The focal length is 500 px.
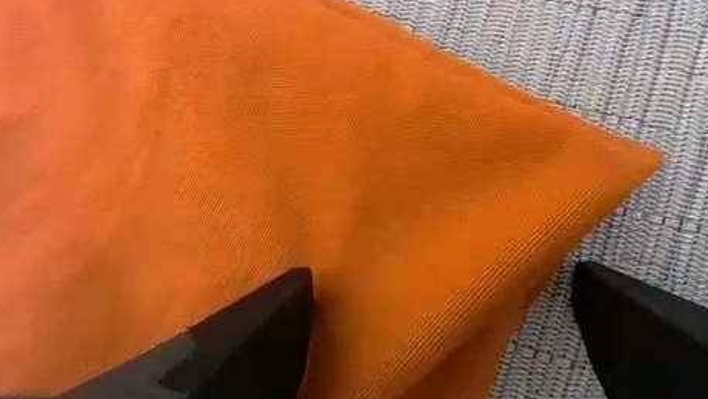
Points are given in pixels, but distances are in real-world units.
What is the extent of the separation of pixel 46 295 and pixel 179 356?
0.295ft

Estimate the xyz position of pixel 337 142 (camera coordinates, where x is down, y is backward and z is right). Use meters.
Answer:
(-0.014, -0.120, -0.004)

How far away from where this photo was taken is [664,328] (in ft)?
0.231

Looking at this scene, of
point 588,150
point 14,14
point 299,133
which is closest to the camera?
point 588,150

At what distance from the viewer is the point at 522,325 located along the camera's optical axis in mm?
110

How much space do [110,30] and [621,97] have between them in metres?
0.134

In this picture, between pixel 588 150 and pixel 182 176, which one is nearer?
pixel 588 150

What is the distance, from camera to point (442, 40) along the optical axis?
0.405 ft

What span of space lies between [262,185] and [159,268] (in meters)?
0.033

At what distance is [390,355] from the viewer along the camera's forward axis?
0.100 m

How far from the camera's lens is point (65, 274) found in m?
0.135

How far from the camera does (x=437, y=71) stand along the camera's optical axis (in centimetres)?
11.4

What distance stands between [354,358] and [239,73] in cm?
7.6

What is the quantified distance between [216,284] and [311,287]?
33mm

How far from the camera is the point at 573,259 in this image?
10.9 centimetres

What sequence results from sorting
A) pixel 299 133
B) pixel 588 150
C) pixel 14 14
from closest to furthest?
pixel 588 150 → pixel 299 133 → pixel 14 14

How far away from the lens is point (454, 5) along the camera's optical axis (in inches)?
4.87

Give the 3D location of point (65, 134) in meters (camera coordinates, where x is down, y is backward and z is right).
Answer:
(-0.017, -0.141, -0.077)

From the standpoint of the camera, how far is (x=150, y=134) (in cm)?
13.4

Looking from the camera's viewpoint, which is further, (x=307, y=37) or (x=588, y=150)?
(x=307, y=37)

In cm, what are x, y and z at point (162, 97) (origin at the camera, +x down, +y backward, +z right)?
(-2.6, -13.5, -5.0)

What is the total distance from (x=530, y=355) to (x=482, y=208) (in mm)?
36
